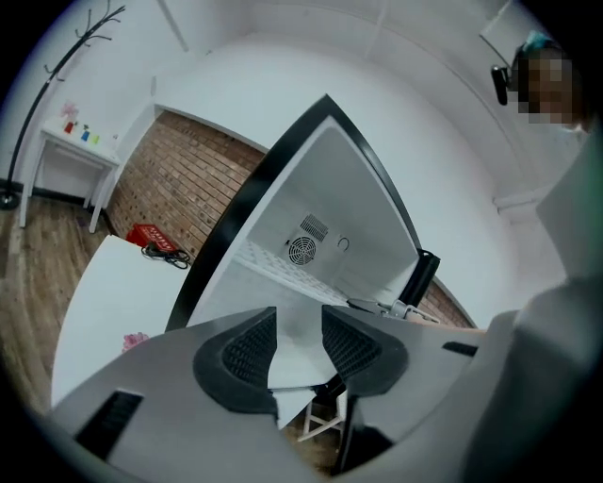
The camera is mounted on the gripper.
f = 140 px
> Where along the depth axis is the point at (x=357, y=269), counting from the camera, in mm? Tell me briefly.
Estimated at 419 millimeters.
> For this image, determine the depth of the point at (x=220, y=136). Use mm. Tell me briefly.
Close to 876 millimeters.
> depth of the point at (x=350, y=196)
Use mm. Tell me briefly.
257 millimeters from the camera.
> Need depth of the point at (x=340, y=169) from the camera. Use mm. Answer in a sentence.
It's about 199 millimeters away.
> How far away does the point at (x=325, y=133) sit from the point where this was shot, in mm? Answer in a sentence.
It's 146 millimeters away.
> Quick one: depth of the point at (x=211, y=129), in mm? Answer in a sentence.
I'd estimate 875 millimeters.
